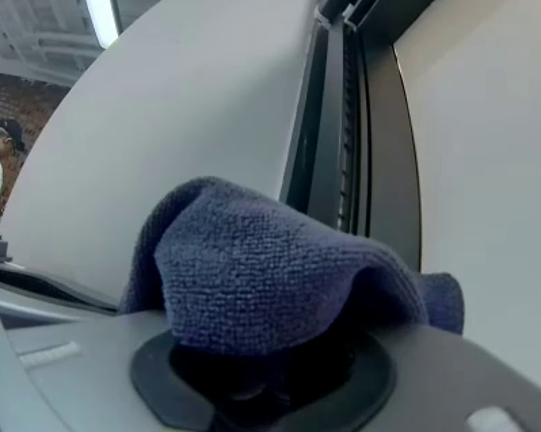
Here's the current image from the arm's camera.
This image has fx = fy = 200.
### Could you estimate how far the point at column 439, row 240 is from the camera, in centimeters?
~12.4 cm.

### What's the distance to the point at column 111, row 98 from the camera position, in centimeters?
~17.0 cm.

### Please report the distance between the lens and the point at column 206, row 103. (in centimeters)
~20.3 cm.

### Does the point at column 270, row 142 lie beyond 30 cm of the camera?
No.

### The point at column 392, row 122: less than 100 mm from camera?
No.

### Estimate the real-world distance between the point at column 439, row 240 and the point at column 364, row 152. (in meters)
~0.087 m.

